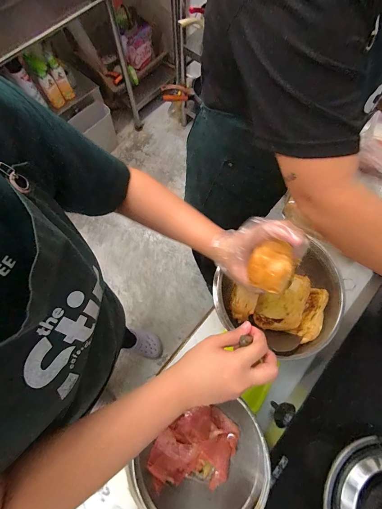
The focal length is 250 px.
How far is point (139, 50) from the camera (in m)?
1.393
